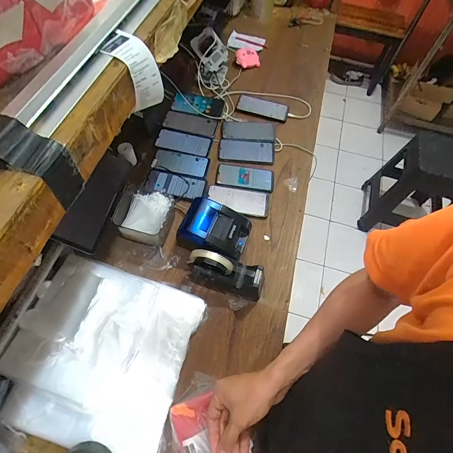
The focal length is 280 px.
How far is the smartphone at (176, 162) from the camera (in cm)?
81.6
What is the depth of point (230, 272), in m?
0.594
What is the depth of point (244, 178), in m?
0.804
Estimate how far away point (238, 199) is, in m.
0.767
